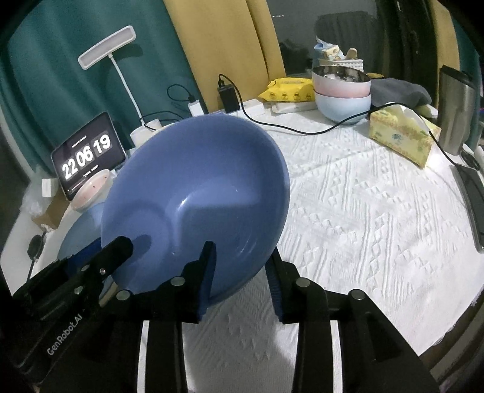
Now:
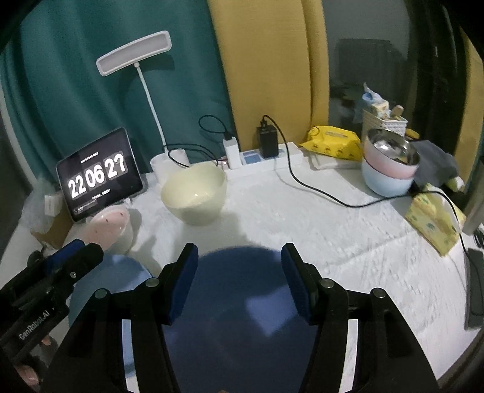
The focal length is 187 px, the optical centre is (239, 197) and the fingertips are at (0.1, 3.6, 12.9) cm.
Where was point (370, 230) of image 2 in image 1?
[329, 149]
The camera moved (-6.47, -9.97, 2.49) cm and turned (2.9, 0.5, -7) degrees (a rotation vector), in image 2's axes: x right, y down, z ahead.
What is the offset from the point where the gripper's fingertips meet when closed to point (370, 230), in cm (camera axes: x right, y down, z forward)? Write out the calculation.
Same point in image 1: (329, 149)
Lens distortion: too large to triangulate
Depth by eye: about 24.9 cm
Right of the camera: about 21.5 cm
Down from the camera: about 5.5 cm
Offset = (right, down, depth) - fingertips = (21.5, 5.5, 24.9) - (0.1, 3.6, 12.9) = (21.4, 1.9, 12.0) cm
If I closed now, would that point be between the fingertips? no
